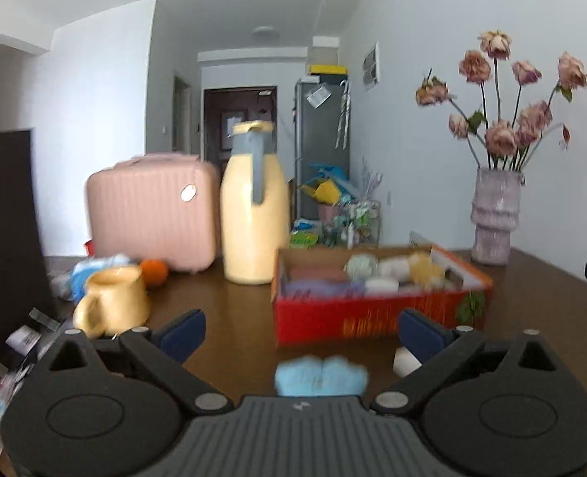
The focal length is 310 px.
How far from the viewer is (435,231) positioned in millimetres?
1420

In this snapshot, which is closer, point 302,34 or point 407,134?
point 407,134

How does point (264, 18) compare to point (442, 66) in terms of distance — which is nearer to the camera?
point (442, 66)

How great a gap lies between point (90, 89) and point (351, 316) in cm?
322.6

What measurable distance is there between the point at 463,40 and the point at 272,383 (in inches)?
53.96

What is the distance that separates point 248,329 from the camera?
0.437 m

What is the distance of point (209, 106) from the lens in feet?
14.839

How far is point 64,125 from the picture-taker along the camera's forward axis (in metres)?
2.357

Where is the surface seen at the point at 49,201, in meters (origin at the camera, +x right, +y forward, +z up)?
(-2.611, 2.536, 0.390)

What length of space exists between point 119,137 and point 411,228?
2589 mm

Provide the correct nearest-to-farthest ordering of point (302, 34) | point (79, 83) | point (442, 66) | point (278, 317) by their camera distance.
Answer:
point (278, 317) → point (442, 66) → point (79, 83) → point (302, 34)

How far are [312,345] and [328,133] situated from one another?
2.971m

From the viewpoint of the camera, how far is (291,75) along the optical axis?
440.0 cm

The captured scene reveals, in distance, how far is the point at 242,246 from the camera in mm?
588

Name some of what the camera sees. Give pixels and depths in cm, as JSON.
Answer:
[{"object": "yellow plush", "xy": [422, 266], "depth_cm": 53.4}, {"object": "yellow mug", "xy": [112, 299], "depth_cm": 38.6}, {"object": "red cardboard box", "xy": [380, 318], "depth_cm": 38.9}, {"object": "orange", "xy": [153, 272], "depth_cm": 55.7}, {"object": "pink case", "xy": [152, 210], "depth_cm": 59.2}, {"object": "yellow jug", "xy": [253, 210], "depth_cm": 56.7}]

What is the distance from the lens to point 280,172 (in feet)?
1.967

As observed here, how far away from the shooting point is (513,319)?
0.409 m

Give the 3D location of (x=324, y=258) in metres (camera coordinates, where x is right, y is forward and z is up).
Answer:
(0.059, 0.597, -0.039)
